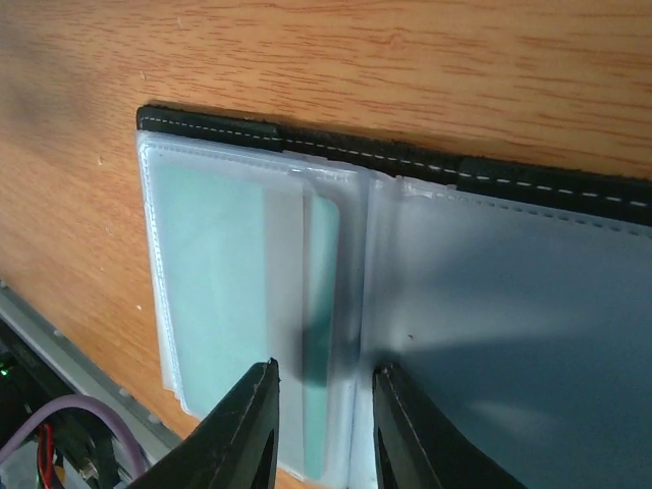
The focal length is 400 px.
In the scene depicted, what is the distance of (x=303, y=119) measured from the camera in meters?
0.09

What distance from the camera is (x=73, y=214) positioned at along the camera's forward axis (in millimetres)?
177

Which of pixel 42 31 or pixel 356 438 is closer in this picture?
pixel 356 438

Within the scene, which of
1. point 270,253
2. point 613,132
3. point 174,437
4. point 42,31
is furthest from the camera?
point 174,437

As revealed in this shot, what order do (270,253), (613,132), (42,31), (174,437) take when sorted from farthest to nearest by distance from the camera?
1. (174,437)
2. (42,31)
3. (270,253)
4. (613,132)

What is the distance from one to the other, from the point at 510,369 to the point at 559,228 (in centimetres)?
2.8

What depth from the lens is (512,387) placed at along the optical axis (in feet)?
0.24

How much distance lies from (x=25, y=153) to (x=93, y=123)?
0.07 m

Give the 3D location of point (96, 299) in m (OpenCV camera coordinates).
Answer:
(-0.110, 0.028, 0.192)

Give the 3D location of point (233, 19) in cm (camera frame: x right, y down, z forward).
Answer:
(-2.0, -5.1, 9.1)

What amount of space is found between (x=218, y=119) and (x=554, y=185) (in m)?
0.08

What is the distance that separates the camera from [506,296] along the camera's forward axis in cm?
6.8

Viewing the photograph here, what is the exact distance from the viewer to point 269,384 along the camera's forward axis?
85 millimetres

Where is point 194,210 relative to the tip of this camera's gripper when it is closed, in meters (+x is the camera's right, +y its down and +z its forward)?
(-0.034, -0.042, 0.008)

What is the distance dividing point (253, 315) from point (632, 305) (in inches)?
3.11

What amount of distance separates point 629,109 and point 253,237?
0.07 meters

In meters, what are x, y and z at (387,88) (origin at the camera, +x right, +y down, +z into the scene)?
(0.012, -0.029, 0.075)

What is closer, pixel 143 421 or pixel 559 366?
pixel 559 366

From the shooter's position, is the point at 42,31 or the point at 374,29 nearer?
the point at 374,29

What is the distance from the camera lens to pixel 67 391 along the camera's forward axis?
25.7 centimetres

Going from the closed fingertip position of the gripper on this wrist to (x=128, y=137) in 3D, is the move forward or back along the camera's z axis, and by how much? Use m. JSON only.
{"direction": "forward", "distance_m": 0.036}

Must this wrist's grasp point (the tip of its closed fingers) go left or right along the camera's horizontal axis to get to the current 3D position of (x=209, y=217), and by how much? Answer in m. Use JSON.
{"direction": "left", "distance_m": 0.029}

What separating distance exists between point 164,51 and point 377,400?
0.345ft

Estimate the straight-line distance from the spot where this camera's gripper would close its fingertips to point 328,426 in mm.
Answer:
18

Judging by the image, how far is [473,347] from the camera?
0.07 meters

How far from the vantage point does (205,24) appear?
97 millimetres

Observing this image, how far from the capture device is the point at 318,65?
8.3cm
